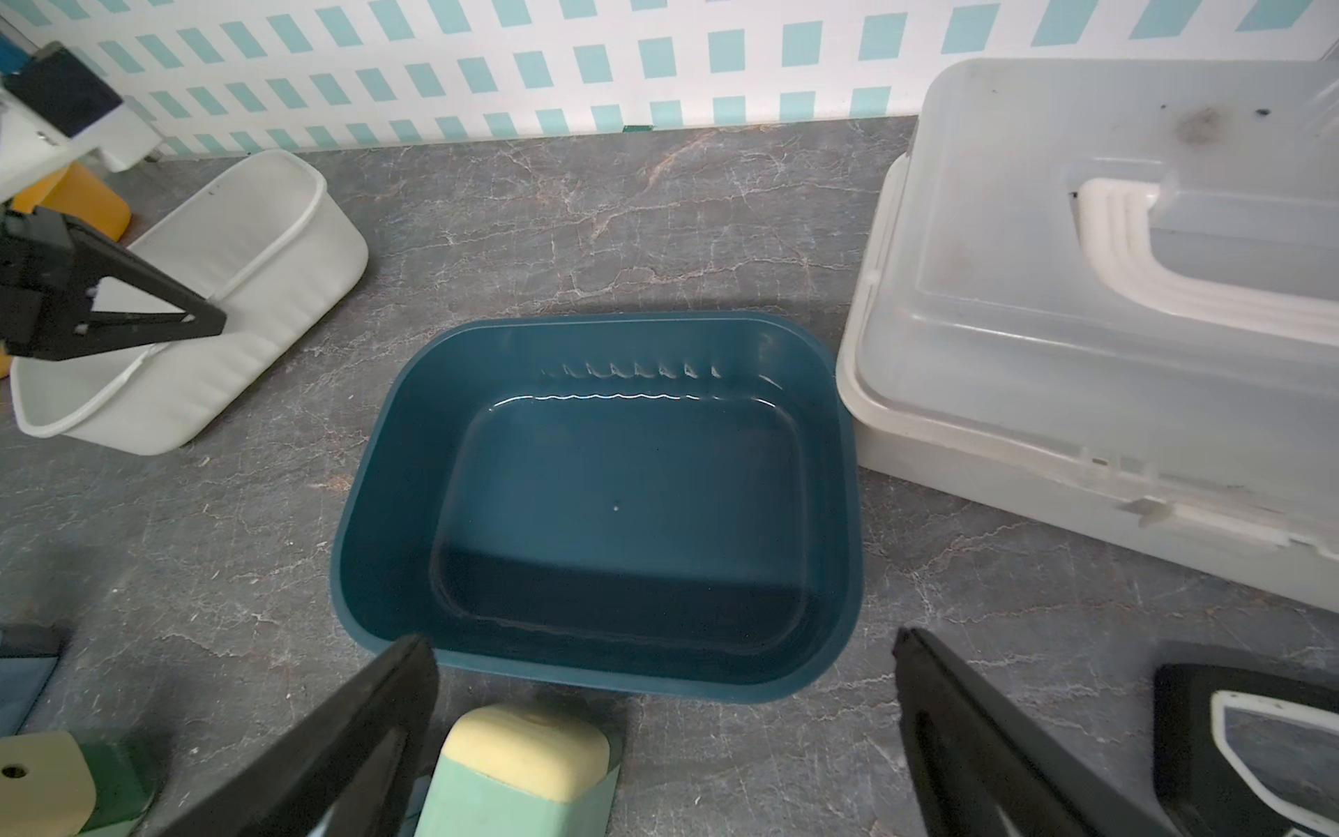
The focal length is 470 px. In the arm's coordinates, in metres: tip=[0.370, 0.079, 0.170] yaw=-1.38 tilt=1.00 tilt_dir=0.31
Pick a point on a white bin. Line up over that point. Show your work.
White bin: at (1113, 396)
Spot straight below the gripper: (705, 684)
Offset right in the image ≈ 0.140 m
Offset up in the image ≈ 0.077 m
Image right, in the arm's axes = (cos(yaw), sin(yaw)) = (cos(-1.38), sin(-1.38)) = (0.190, -0.982)
Image up, in the arm's axes = (-sin(yaw), cos(yaw)) = (0.982, 0.190)
Move = offset right × image right + offset up × image up = 0.140 × (0.190, -0.982) + 0.077 × (0.982, 0.190) = (0.102, -0.123) m
Goal = tip + move = (0.370, 0.079) + (0.102, -0.123) = (0.472, -0.044) m
Length of the move = √(0.102² + (-0.123)²) = 0.160 m
Already lined up (within 0.02 m)? 0.160 ≥ 0.02, so no
